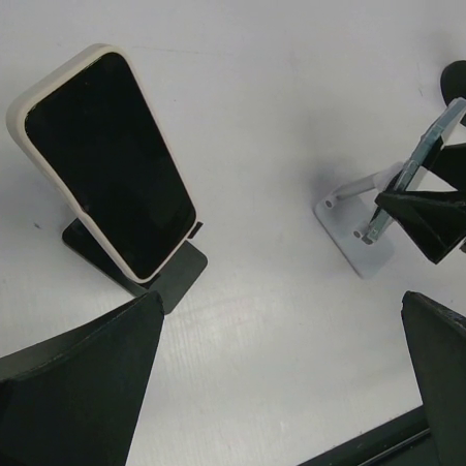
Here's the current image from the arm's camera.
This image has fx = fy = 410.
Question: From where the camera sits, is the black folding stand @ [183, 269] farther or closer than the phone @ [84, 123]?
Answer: farther

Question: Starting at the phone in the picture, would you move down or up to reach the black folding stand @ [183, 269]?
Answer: down

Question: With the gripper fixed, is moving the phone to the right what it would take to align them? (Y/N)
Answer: Y

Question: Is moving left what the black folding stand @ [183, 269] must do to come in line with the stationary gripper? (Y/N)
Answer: N

